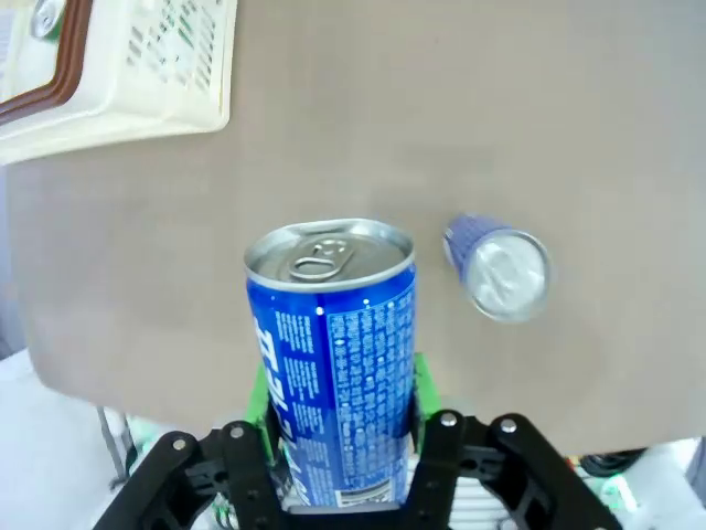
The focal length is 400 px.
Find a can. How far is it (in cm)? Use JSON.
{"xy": [329, 282], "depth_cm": 11.1}
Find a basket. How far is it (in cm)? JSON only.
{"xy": [134, 69], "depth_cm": 19.9}
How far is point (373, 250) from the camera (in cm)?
12.8
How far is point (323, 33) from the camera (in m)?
0.316
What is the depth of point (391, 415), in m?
0.131
